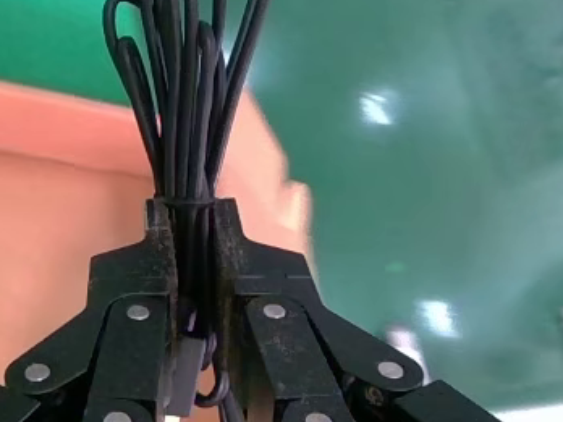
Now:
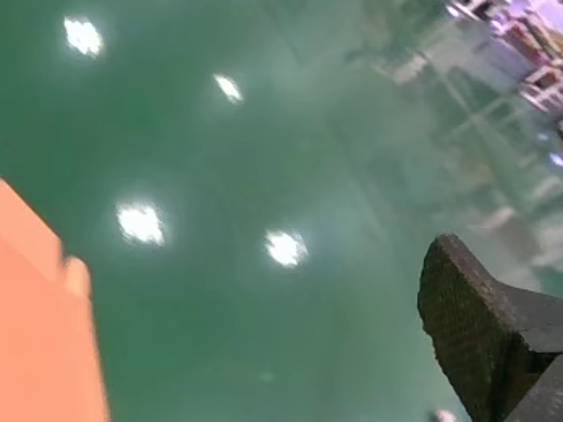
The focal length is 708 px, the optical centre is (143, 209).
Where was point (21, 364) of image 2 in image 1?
hidden
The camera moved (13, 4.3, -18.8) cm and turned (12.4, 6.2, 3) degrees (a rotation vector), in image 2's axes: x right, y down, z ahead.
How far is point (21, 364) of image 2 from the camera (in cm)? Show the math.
In image 1: hidden, so can't triangulate
Depth ~ 53.4 cm
